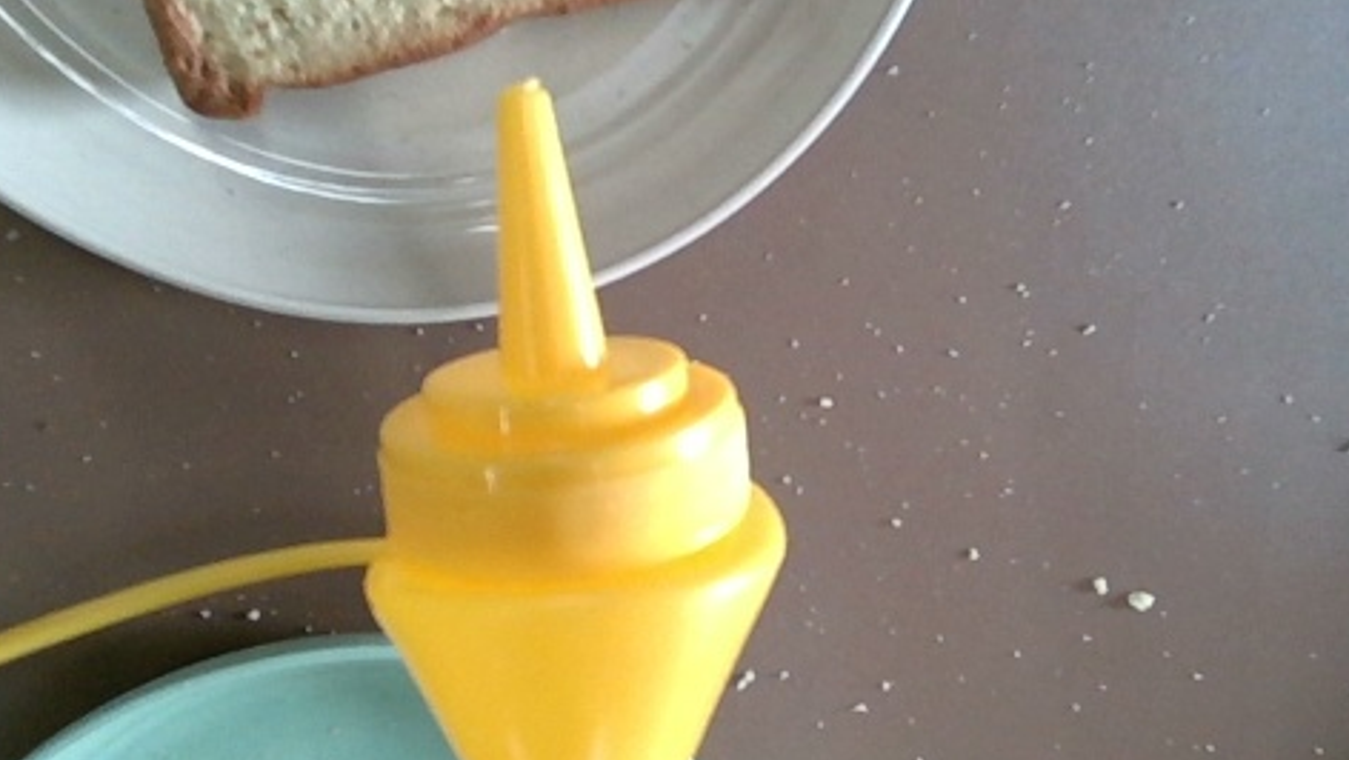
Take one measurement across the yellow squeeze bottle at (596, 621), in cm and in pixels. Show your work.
Physical size ≈ 3.9 cm
Endpoints: (384, 557), (732, 662)
Size in pixels = √((732 - 384)² + (662 - 557)²) = 363 px
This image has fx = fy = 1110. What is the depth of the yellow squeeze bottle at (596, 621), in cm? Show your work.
Distance = focal length · physical size / size in pixels = 1110 · 3.9 / 363 = 11.9 cm
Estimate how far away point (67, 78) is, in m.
0.183
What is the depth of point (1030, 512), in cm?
30.3
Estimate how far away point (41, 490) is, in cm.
22.5
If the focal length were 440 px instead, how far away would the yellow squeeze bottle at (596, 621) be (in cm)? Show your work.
Distance = focal length · physical size / size in pixels = 440 · 3.9 / 363 = 4.7 cm
